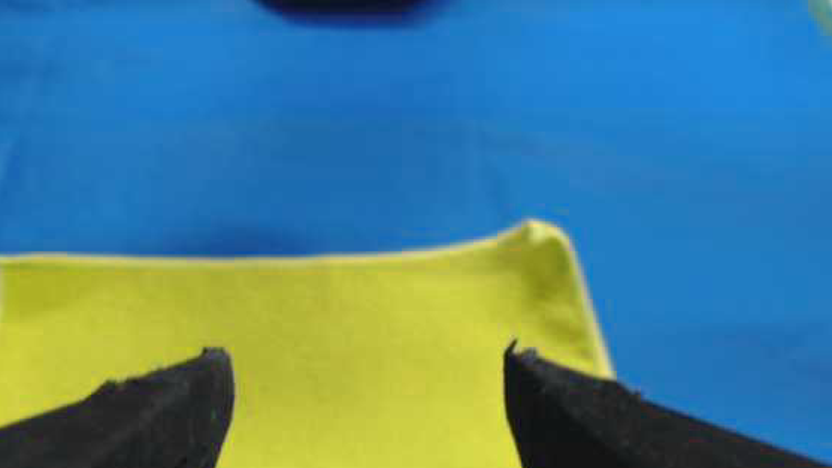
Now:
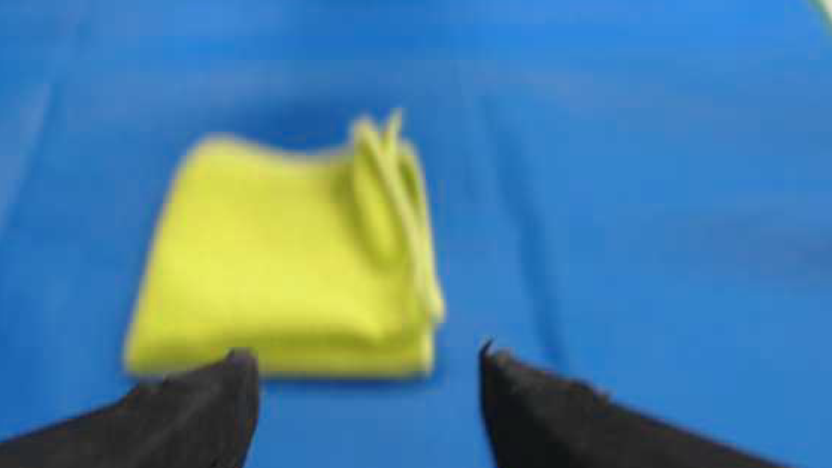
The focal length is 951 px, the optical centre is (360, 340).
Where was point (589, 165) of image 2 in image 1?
[603, 262]
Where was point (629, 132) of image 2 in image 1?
[649, 222]
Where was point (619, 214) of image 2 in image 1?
[634, 327]
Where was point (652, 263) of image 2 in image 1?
[670, 394]
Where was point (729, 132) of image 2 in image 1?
[760, 228]
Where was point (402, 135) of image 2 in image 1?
hidden
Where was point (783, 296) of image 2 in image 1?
[818, 445]
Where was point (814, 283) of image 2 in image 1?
out of view
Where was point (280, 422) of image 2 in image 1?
out of view
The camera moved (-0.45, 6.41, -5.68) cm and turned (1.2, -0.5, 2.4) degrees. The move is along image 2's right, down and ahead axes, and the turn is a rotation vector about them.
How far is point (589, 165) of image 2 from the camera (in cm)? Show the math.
Match in image 1: (603, 262)
Lens distortion: small
With the camera's turn undone = (603, 262) rotated by (-1.2, 0.5, -2.4) degrees = (608, 272)
Parallax in y = 272 - 165 = 107 px
Pixels from centre = 272 - 340 = -68 px
Depth = (focal length · move down - pixels from centre · move ahead) / parallax = (951 · 6.41 - (-68) · (-5.68)) / 107 = (6095.91 - 386.24) / 107 = 5709.67 / 107 = 53.4 cm
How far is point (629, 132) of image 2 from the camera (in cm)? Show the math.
Match in image 1: (649, 222)
Lens distortion: small
With the camera's turn undone = (649, 222) rotated by (-1.2, 0.5, -2.4) degrees = (653, 230)
Parallax in y = 230 - 132 = 98 px
Pixels from centre = 230 - 340 = -110 px
Depth = (focal length · move down - pixels from centre · move ahead) / parallax = (951 · 6.41 - (-110) · (-5.68)) / 98 = (6095.91 - 624.8) / 98 = 5471.11 / 98 = 55.8 cm
